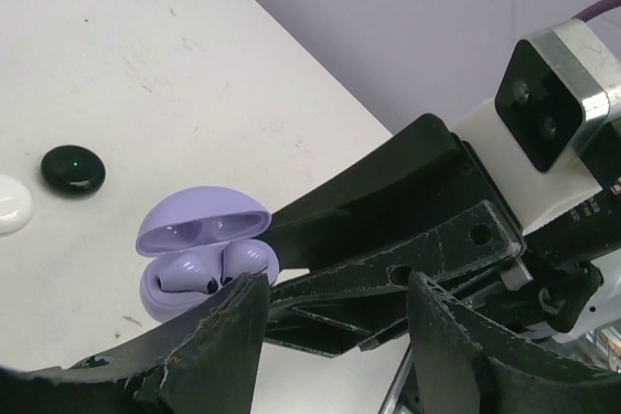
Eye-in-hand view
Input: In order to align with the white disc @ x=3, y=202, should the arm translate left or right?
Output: Left
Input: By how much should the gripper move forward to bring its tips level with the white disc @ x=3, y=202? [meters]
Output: 0.14 m
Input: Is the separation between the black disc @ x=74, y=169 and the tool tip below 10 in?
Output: No
